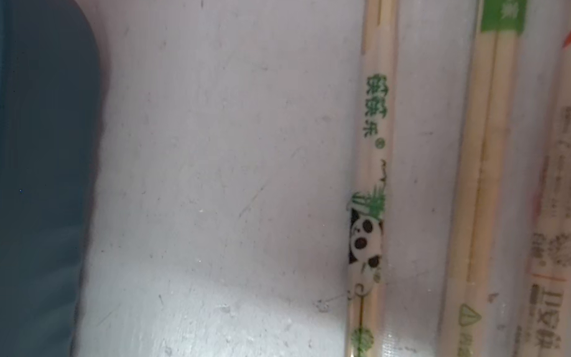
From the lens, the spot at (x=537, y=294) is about one hundred thirty-six millimetres away.
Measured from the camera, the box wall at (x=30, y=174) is one hundred twenty-six millimetres away.
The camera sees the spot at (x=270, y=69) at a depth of one hundred fifty-seven millimetres.
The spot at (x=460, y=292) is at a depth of one hundred forty-one millimetres.
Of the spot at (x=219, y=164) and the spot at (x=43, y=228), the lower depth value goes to the spot at (x=43, y=228).
